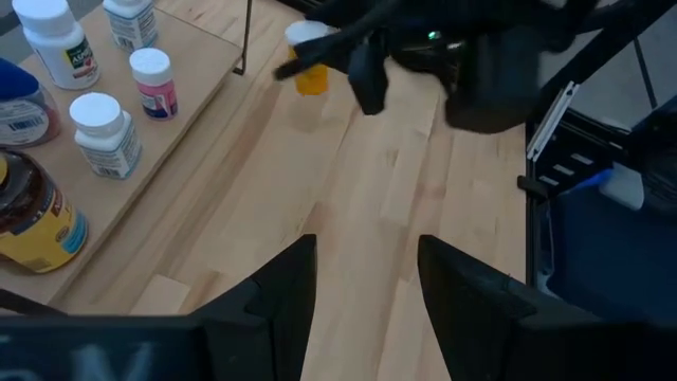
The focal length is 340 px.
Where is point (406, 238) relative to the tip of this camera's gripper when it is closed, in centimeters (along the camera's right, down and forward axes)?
(8.4, 4.5, 38.1)

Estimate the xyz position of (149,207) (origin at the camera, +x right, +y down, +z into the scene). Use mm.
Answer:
(-228, 17, 406)

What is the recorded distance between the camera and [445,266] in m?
0.086

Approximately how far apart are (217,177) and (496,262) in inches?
16.68

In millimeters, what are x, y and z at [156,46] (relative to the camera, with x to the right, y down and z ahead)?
(-254, -202, 466)

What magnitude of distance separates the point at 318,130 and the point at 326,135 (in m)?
0.015

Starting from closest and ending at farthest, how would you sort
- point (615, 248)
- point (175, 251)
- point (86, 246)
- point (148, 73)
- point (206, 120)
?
1. point (86, 246)
2. point (148, 73)
3. point (175, 251)
4. point (206, 120)
5. point (615, 248)

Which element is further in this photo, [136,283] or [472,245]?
[472,245]

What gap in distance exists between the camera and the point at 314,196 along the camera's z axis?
18.84 inches

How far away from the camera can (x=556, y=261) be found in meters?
0.960

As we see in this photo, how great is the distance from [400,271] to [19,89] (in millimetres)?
449

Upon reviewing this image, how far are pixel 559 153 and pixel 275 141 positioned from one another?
25.12 inches

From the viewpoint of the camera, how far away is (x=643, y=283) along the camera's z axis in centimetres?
97.0

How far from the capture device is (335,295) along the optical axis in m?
0.422

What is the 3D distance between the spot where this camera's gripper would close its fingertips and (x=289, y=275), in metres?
0.040

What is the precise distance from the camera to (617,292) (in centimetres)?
93.1

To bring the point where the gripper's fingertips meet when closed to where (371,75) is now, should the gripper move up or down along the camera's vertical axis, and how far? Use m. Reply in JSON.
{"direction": "up", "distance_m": 0.113}

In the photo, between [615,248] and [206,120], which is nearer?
[206,120]

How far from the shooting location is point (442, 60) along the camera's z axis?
2.295 ft

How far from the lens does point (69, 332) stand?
3.4cm

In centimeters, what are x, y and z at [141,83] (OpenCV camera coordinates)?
(-21.3, -11.8, 36.2)

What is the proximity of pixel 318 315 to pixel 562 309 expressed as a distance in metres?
0.370

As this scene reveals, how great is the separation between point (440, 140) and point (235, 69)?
367mm

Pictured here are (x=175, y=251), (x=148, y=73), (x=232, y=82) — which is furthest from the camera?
(x=232, y=82)

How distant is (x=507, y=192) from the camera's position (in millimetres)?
597

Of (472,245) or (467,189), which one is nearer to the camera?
(472,245)

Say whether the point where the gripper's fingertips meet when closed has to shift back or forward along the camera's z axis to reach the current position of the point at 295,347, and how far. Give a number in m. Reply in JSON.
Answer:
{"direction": "back", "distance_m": 0.033}
